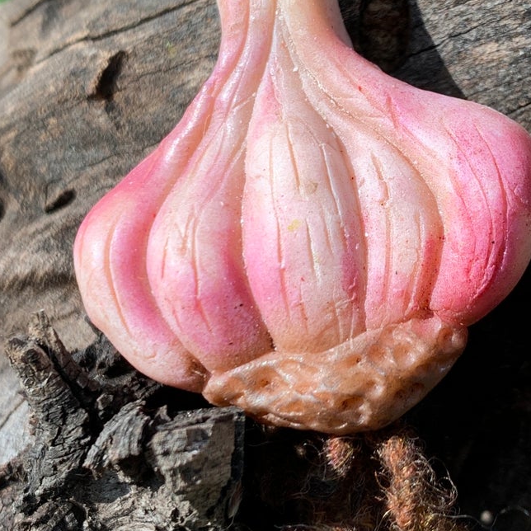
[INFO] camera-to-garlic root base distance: 13.1 centimetres
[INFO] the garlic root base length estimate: 2.1 centimetres
